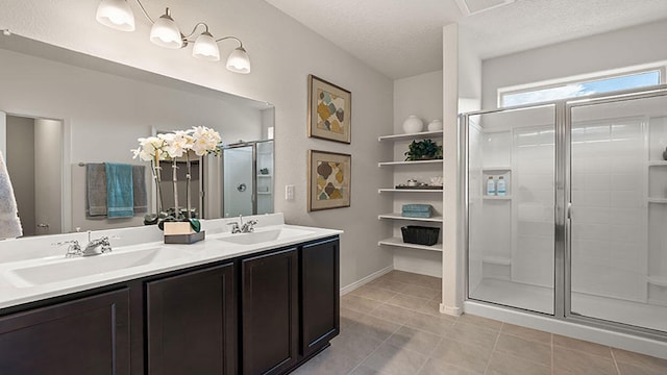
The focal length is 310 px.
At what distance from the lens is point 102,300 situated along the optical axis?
3.67ft

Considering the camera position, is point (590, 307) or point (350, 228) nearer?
point (590, 307)

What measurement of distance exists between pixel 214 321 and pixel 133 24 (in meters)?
1.53

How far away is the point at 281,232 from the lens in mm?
2336

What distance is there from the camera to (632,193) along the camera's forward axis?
8.49ft

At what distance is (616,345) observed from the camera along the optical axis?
2258mm

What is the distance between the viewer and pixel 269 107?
2.54 metres

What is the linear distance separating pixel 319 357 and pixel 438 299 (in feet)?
5.28

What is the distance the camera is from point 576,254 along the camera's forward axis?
8.56ft

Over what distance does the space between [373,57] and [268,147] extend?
6.01 feet

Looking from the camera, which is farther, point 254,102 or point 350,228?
point 350,228

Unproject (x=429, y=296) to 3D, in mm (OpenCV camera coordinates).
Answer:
(1022, 1155, 3307)

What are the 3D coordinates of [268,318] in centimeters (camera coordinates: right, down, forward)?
(-36, 73, 173)

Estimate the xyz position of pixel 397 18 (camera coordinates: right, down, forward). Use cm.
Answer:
(56, -148, 272)

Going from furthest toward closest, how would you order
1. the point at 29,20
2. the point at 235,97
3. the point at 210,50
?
the point at 235,97
the point at 210,50
the point at 29,20

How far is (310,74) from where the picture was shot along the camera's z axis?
115 inches

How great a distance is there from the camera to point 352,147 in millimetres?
3510

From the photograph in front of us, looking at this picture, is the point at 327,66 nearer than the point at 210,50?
No

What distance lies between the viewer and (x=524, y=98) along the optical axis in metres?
3.52

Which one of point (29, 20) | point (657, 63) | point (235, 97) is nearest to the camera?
point (29, 20)

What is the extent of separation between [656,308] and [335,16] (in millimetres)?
3512

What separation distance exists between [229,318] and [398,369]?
1174 mm

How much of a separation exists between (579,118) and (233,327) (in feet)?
9.84
